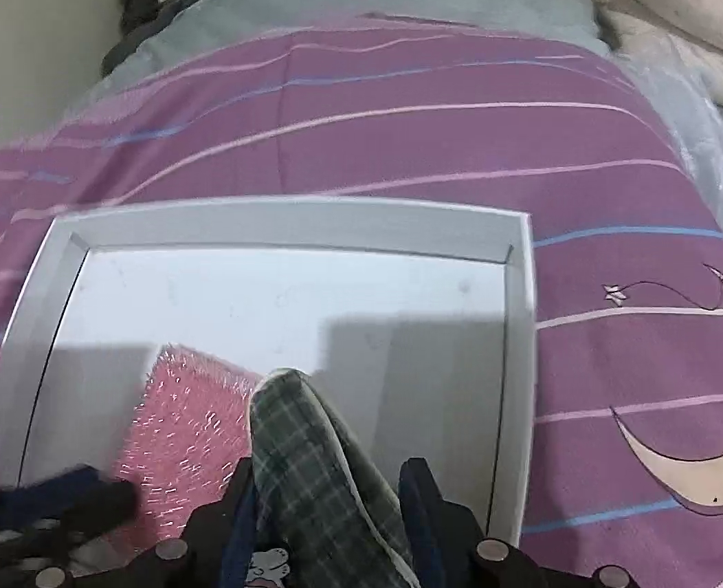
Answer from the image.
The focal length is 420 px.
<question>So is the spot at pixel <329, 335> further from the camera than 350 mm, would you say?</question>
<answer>no</answer>
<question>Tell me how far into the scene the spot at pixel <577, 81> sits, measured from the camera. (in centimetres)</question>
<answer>I'd say 22.1 cm.</answer>
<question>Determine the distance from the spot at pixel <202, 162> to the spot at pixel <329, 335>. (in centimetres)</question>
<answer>About 13.2 cm apart.</answer>
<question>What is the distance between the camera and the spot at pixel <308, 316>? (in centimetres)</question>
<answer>20.0 cm or so.</answer>
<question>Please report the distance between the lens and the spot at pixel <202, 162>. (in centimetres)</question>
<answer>About 23.1 cm.</answer>
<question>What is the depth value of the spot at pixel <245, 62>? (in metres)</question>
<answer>Maybe 0.258 m.</answer>
